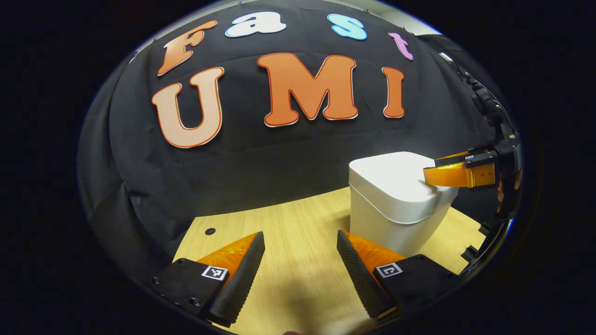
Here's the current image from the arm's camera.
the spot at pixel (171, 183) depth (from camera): 456 mm
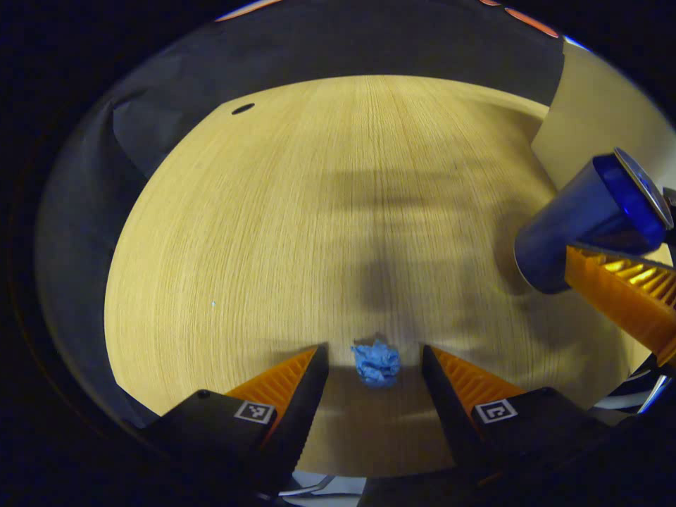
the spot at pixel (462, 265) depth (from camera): 154 mm
